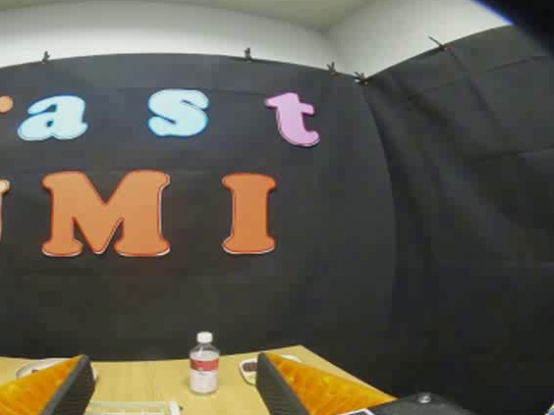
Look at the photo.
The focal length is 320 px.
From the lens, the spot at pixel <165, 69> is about 90.4 cm away.
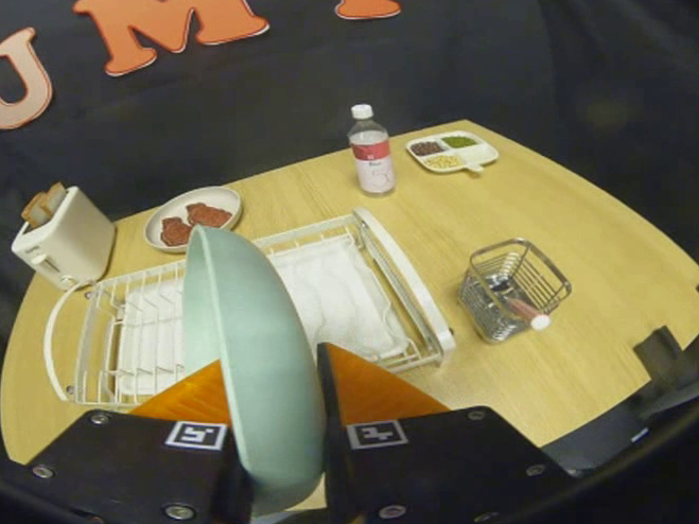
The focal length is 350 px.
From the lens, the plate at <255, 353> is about 8.9 cm away.
